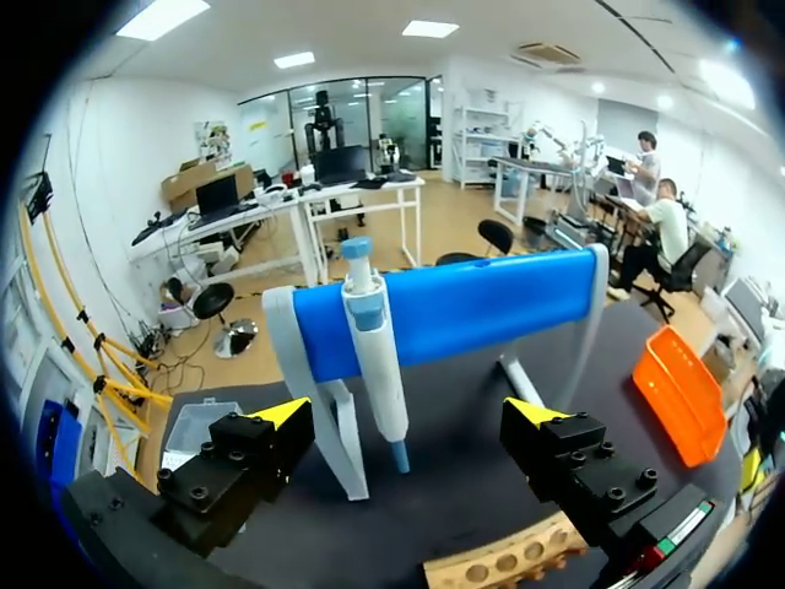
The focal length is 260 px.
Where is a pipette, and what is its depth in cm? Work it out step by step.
Position in the image: (371, 356)
Edges: (358, 359), (396, 353)
Size in the image = sqrt((396 - 358)^2 + (359 - 353)^2) = 38 px
Real size: about 2.3 cm
Depth = focal length * real size / size in the image = 260 * 2.3 / 38 = 15.7 cm
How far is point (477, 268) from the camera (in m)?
0.179
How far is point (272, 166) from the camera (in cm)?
437.6
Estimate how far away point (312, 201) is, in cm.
141.7
